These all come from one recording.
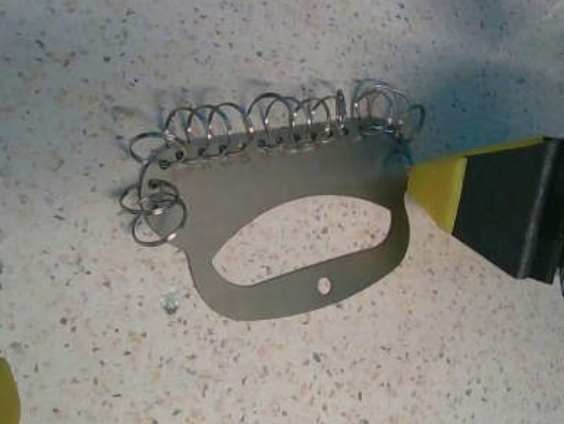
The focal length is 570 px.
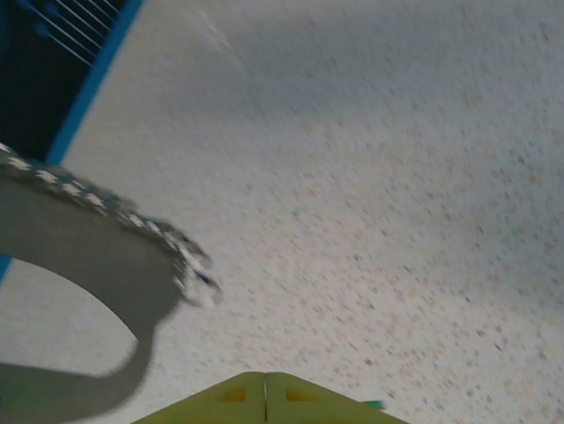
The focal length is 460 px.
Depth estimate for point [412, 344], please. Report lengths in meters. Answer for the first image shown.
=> 0.287 m from the camera.
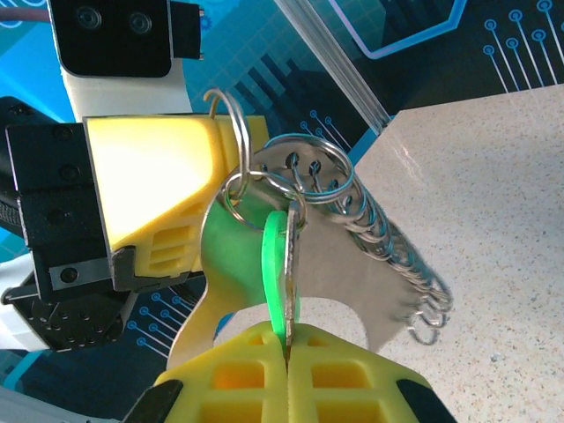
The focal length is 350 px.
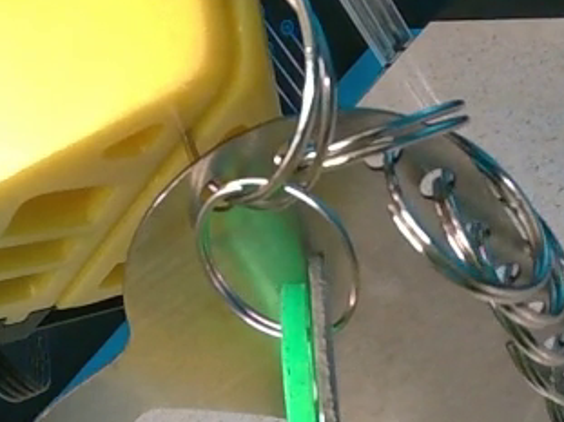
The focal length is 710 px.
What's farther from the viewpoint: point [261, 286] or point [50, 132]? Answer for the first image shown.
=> Point [261, 286] is further away.
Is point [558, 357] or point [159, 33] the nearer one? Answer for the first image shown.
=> It's point [159, 33].
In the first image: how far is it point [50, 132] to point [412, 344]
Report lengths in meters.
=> About 0.194 m.
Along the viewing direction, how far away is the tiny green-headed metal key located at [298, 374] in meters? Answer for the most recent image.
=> Roughly 0.072 m from the viewpoint.
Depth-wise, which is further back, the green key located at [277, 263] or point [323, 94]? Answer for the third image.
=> Point [323, 94], it's more distant.
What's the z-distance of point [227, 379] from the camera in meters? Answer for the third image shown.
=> It's roughly 0.072 m from the lens.
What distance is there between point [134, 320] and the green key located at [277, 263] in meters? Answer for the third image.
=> I get 0.729 m.
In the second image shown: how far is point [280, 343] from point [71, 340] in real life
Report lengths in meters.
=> Approximately 0.272 m.
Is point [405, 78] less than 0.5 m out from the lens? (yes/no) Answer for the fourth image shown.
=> no
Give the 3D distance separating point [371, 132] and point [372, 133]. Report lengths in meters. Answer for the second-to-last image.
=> approx 0.005 m
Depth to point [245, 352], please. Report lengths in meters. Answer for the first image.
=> I'd estimate 0.240 m.
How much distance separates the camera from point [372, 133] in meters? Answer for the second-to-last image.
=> Looks like 0.874 m.
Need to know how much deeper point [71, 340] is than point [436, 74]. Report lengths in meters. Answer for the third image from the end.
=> Estimated 0.116 m.
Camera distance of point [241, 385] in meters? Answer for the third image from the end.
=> Close to 0.082 m.
